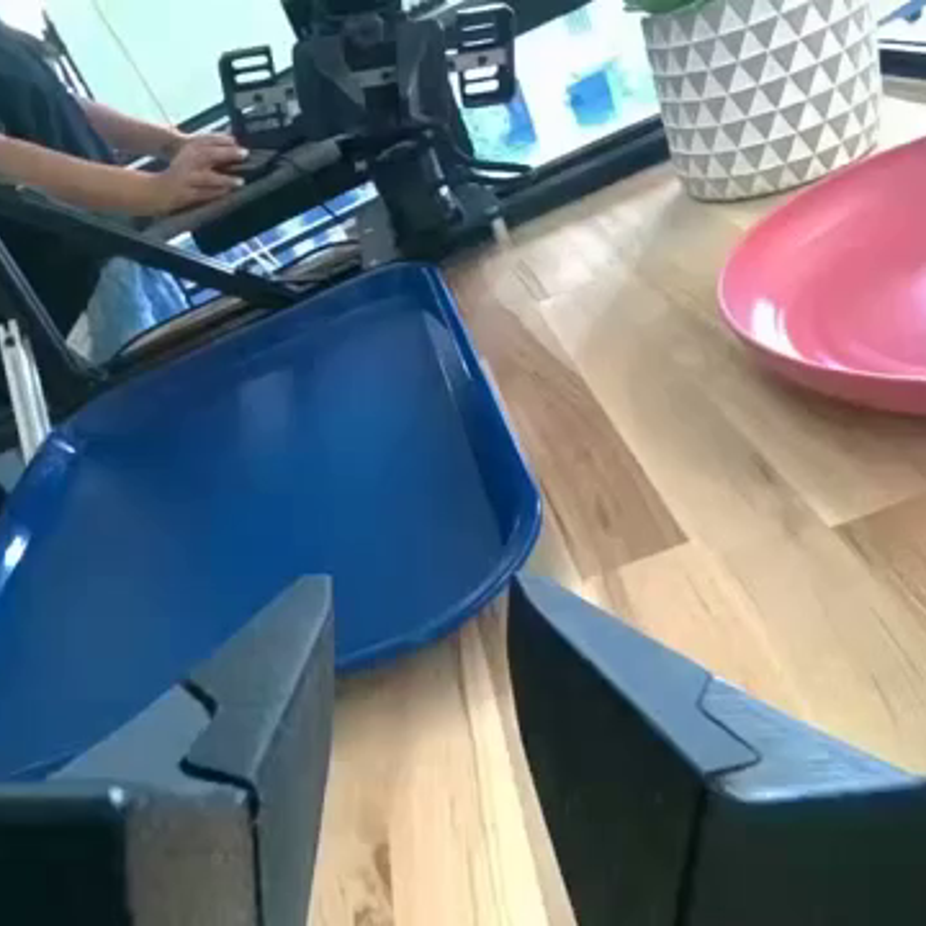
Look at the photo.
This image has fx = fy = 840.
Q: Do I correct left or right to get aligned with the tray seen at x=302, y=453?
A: left
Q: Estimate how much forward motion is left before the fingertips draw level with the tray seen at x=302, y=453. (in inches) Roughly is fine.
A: approx. 16 in
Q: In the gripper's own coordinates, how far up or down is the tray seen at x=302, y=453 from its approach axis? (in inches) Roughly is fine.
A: down: 5 in
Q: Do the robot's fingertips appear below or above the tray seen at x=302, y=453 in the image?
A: below
